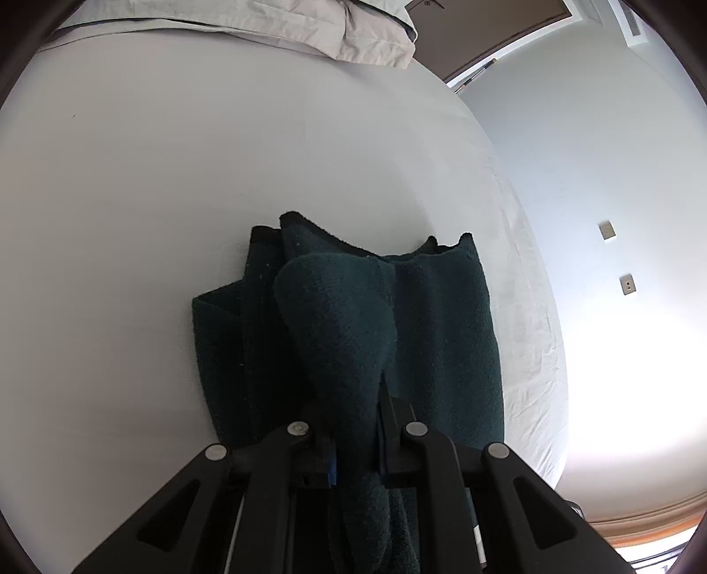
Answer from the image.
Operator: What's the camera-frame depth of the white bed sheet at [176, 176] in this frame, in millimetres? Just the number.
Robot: 151
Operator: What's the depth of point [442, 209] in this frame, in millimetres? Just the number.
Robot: 377
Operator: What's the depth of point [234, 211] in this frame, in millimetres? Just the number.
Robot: 176
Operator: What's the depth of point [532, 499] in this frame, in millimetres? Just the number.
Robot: 46
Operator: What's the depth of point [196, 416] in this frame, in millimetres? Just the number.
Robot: 127
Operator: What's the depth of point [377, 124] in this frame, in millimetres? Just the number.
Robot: 341
